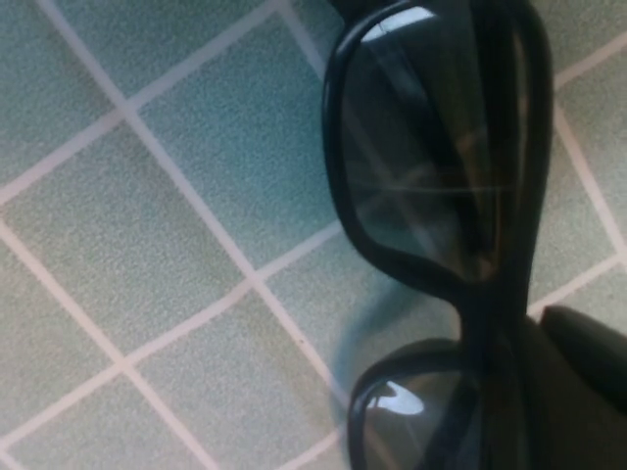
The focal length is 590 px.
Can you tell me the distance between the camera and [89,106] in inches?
5.34

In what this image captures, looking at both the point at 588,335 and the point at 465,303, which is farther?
the point at 465,303

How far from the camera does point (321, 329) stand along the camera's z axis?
0.159m

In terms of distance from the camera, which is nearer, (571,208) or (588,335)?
(588,335)

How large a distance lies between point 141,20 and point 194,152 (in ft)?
0.100

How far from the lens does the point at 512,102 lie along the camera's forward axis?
140mm

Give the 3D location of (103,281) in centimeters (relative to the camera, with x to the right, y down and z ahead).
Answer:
(-5.2, 0.8, 14.8)

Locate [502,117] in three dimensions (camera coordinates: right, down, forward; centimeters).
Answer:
(4.5, -3.1, 14.1)

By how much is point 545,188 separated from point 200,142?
0.283ft

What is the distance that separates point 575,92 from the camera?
147 mm

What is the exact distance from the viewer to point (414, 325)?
162 millimetres

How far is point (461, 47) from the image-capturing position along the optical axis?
0.135 m

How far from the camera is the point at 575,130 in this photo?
15.0 centimetres

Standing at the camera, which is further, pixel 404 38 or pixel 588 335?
pixel 404 38

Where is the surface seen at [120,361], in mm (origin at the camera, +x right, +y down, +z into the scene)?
(-50, 30, 156)

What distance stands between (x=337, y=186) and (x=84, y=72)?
6.3 cm

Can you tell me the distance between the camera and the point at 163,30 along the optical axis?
132 mm

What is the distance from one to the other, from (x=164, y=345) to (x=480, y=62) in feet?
0.342

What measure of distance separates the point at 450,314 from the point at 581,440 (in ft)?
0.297

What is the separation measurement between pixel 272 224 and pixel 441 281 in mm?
45

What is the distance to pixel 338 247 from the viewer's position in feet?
0.500
